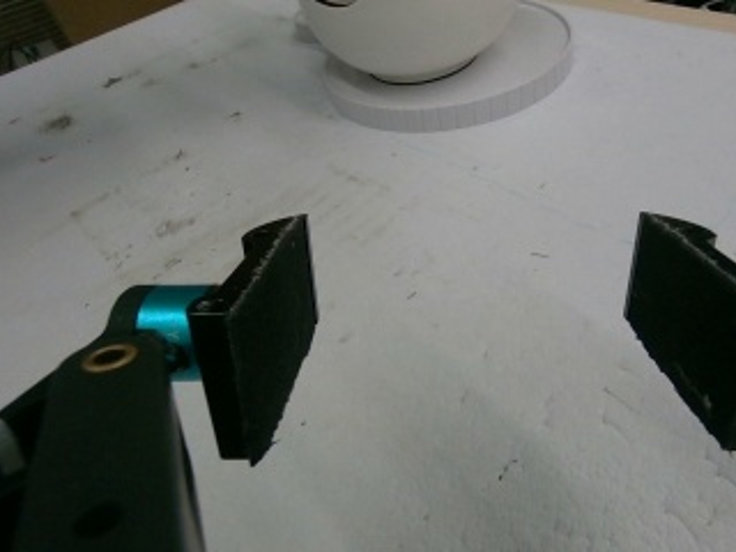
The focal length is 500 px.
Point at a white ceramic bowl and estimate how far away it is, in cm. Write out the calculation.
Pixel: (405, 40)
Edges: (320, 41), (491, 41)
Size in pixels = 491 - 320 = 171 px
Real size: about 9.6 cm
Distance from the camera = focal length * real size / size in pixels = 500 * 9.6 / 171 = 28.1 cm
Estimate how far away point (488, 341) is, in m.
0.18
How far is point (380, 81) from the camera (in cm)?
31.1
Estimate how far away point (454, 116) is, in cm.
28.0
